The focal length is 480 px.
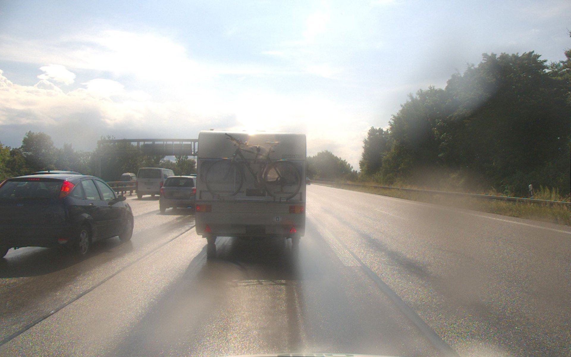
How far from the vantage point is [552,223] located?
675 inches

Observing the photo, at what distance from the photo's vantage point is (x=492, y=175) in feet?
110

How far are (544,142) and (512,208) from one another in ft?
24.9

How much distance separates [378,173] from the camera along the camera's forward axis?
216 feet

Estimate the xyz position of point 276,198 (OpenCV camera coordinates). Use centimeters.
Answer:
(-25, 39, 872)

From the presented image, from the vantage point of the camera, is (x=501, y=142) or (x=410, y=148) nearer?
(x=501, y=142)

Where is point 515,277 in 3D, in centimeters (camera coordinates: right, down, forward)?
(353, 152, 752)

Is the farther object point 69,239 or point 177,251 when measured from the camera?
point 177,251

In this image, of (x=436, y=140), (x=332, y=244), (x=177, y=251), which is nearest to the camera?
(x=177, y=251)

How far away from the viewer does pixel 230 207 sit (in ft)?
29.9

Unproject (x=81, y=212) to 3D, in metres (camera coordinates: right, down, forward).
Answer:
(-3.63, 0.60, 8.33)

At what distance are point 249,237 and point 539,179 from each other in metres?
18.9

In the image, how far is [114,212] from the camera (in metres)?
10.1

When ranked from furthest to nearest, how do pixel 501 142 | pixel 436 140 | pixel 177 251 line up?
pixel 436 140 > pixel 501 142 > pixel 177 251

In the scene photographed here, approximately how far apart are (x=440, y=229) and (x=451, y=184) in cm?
2288

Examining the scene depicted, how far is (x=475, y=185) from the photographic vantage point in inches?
1305

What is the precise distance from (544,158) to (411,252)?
67.5 feet

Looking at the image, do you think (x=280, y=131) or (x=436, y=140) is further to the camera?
(x=436, y=140)

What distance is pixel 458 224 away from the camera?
16546mm

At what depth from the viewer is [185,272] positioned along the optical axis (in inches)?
296

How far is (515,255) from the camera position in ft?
31.9

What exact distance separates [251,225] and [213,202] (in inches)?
32.3

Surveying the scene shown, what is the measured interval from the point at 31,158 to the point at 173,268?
81.0 m
